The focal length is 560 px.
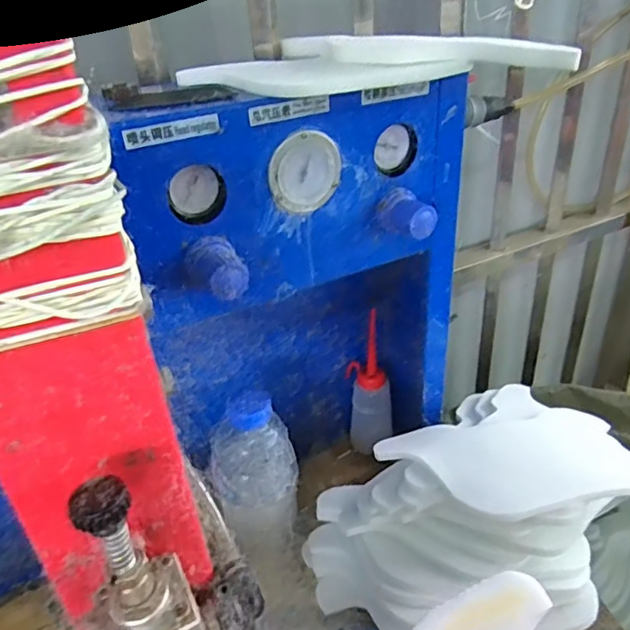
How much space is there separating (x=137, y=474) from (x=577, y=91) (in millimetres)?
686

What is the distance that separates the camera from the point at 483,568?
18.30 inches

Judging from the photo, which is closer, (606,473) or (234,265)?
(234,265)

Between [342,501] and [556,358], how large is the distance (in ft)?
1.842

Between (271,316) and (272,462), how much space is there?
147mm

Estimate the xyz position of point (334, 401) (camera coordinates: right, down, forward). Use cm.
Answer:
(2.4, 10.4, 67.9)

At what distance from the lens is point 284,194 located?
0.404 m

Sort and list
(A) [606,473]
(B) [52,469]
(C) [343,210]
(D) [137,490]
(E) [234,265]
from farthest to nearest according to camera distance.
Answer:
(A) [606,473] > (C) [343,210] > (E) [234,265] > (D) [137,490] > (B) [52,469]

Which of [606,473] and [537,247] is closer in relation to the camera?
[606,473]

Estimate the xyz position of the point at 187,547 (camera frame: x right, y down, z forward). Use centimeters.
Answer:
(-5.4, 9.8, 23.8)

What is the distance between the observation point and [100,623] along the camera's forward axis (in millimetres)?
207

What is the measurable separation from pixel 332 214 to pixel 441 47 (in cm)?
14.2

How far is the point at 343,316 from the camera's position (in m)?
0.637

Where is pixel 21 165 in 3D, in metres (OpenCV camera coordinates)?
(-0.078, -0.040, 0.150)

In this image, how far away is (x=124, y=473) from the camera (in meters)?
0.205

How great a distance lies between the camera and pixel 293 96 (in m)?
0.382

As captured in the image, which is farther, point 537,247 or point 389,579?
point 537,247

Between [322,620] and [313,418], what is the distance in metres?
0.219

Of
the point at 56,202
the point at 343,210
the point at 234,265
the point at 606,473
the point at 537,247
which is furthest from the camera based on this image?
the point at 537,247

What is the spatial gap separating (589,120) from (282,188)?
587 millimetres

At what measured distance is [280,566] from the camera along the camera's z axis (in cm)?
55.7

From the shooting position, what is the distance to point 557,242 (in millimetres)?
777

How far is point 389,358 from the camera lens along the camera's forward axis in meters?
0.677
